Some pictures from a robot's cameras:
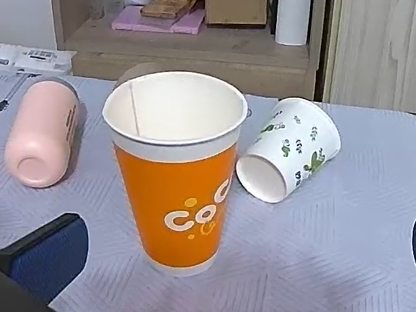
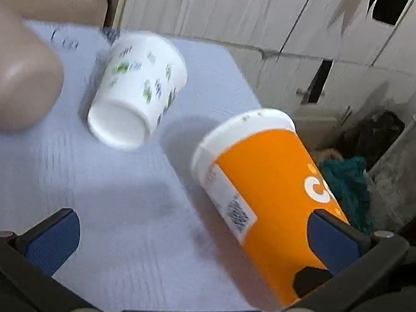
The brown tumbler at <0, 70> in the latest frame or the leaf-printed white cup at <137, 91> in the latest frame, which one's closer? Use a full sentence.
Between the brown tumbler at <0, 70> in the latest frame and the leaf-printed white cup at <137, 91> in the latest frame, the nearer to the camera turns out to be the brown tumbler.
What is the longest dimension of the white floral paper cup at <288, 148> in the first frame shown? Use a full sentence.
The object referred to as the white floral paper cup at <288, 148> in the first frame shown is roughly 0.101 meters long.
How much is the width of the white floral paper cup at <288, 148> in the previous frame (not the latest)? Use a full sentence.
The real-world width of the white floral paper cup at <288, 148> in the previous frame (not the latest) is close to 0.061 meters.
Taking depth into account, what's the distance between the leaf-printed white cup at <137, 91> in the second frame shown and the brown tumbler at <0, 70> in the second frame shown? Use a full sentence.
The leaf-printed white cup at <137, 91> in the second frame shown and the brown tumbler at <0, 70> in the second frame shown sit about 0.102 meters from each other.
